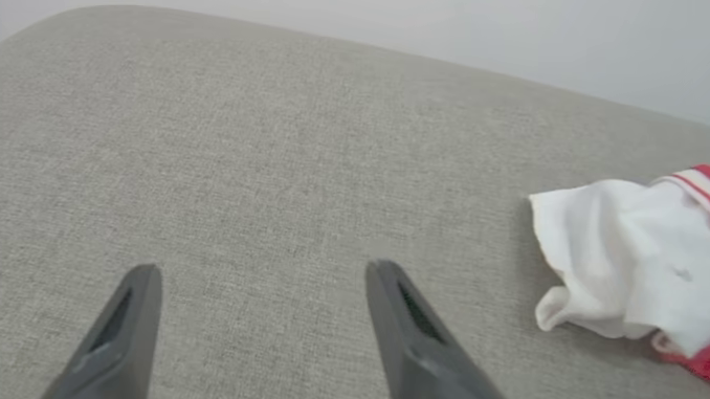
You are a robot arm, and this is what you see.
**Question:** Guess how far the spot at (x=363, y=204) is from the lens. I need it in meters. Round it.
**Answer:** 0.26 meters

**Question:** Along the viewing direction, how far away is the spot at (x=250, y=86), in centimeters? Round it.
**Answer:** 34 centimeters

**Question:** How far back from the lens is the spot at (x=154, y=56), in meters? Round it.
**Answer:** 0.35 meters

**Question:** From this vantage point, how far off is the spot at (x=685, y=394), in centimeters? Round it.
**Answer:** 22 centimeters

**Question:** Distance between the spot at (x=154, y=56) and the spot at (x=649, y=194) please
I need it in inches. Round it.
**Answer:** 12 inches

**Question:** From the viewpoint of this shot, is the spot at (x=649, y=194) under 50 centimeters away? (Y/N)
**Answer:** Y

